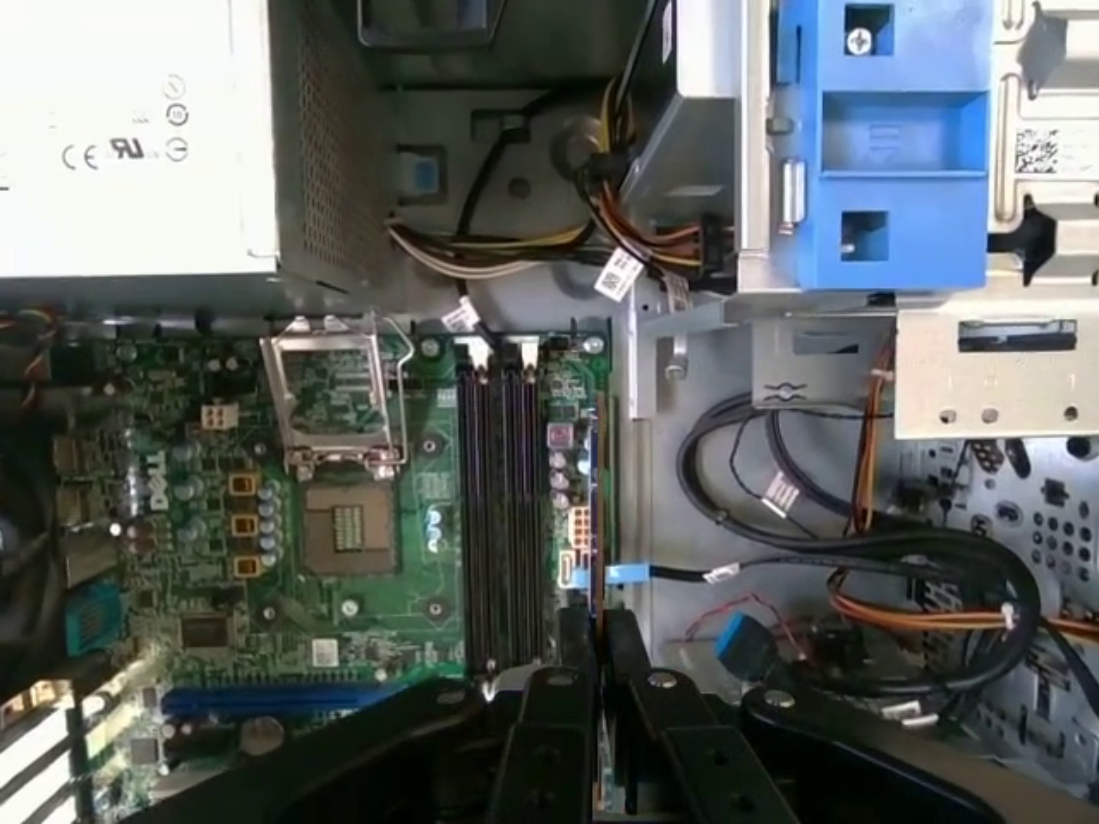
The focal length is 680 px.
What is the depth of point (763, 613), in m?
0.32
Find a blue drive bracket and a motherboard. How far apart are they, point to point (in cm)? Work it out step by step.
Blue drive bracket: at (883, 90), depth ≈ 14.3 cm
Motherboard: at (287, 593), depth ≈ 30.4 cm
Difference in the image plane ≈ 24.1 cm
Depth difference = 30.4 - 14.3 = 16.1 cm
Total distance = sqrt(difference in the image plane^2 + depth difference^2) = sqrt(24.1^2 + 16.1^2) = 29.0 cm
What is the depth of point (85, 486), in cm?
29.6
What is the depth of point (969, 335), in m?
0.16
